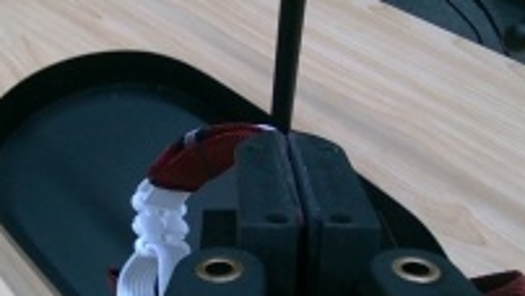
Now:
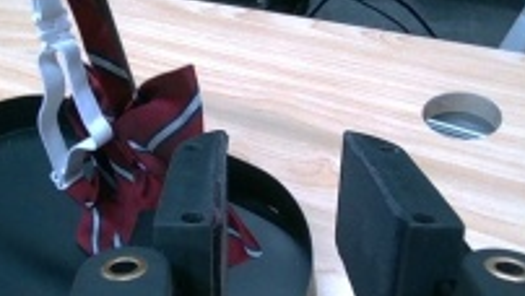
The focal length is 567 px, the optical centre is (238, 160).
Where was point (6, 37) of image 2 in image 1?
out of view
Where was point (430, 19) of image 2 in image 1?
[504, 29]
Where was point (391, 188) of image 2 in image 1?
on the gripper
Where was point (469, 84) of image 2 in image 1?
out of view
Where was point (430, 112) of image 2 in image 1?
out of view
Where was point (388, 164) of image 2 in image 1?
on the gripper
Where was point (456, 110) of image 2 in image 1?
out of view
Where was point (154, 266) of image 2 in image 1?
on the gripper
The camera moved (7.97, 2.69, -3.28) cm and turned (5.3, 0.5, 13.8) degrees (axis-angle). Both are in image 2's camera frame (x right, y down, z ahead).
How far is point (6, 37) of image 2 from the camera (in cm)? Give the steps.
In image 1: out of view, so can't triangulate
Depth: about 55.6 cm
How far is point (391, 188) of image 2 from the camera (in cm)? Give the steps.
In image 1: it moves with the camera, so can't triangulate
Depth: about 8.3 cm
